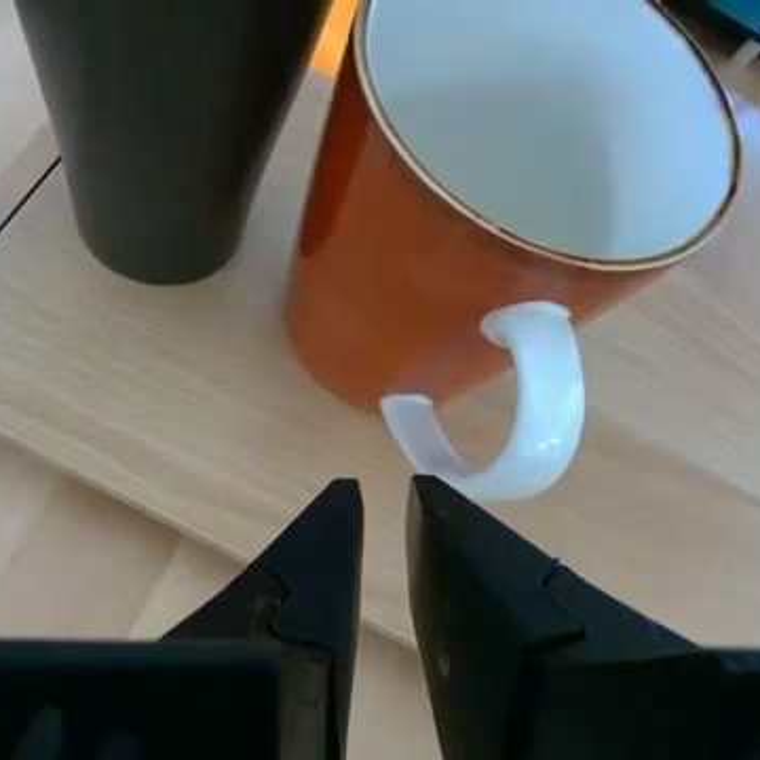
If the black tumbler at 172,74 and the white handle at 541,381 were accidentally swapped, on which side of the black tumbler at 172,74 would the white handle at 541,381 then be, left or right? Left
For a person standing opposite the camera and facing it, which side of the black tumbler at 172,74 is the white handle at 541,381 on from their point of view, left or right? Left
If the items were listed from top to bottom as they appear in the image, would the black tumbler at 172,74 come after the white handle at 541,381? No
